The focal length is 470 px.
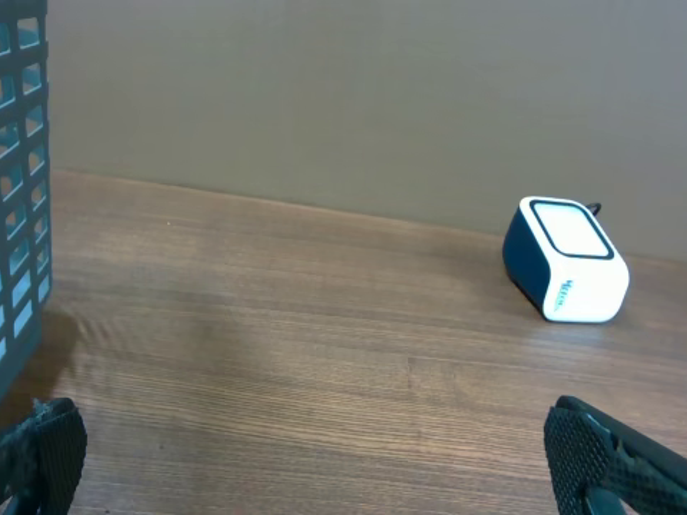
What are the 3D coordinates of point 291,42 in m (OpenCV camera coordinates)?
(-0.061, -0.247, 0.528)

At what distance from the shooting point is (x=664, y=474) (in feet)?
0.220

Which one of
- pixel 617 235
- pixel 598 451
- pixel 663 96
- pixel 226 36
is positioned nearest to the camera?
pixel 598 451

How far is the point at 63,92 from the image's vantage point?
0.554 metres

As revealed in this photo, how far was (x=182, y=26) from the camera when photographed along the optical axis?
1.700 ft

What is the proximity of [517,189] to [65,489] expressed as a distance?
61.9cm

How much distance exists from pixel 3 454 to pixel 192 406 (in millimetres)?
252

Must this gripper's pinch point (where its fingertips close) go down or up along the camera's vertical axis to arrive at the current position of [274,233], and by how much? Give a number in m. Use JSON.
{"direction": "up", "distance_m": 0.062}

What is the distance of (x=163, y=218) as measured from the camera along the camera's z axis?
529mm

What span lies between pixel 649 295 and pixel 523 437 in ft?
1.106

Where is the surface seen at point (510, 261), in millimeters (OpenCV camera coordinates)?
(188, 4, 537)

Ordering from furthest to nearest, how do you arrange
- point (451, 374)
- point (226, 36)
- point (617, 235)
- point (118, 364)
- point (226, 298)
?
point (617, 235), point (226, 36), point (226, 298), point (451, 374), point (118, 364)

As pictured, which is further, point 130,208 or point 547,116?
point 547,116

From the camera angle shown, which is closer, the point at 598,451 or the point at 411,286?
the point at 598,451

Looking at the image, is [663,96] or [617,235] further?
[617,235]

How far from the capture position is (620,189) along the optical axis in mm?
621

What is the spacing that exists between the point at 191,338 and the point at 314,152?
12.44 inches

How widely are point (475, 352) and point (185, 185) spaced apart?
428 mm

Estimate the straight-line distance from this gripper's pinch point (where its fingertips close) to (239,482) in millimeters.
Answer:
203

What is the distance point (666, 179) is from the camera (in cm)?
61.4

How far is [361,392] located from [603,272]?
0.911ft

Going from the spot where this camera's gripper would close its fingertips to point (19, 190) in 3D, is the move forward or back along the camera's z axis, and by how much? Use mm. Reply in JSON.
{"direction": "forward", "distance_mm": 147}

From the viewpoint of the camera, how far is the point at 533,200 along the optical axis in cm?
51.8

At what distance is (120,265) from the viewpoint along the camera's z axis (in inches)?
17.08

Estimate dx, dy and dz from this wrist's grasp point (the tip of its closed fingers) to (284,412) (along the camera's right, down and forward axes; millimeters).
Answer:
(-35, 72, 221)

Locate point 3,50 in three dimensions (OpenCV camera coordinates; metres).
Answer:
(-0.161, -0.098, 0.209)

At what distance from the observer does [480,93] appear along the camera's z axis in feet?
1.833
